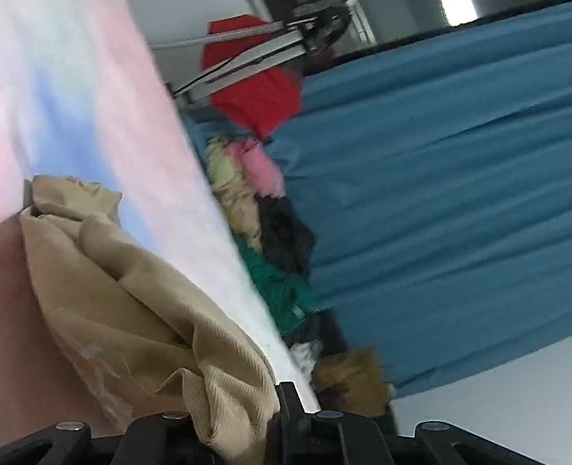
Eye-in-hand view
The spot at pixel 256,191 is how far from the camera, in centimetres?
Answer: 172 centimetres.
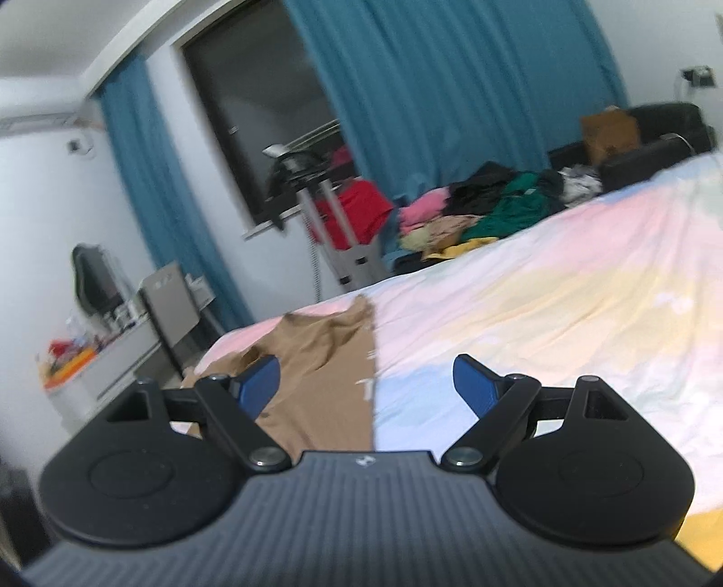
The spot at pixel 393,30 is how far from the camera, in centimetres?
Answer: 135 centimetres.
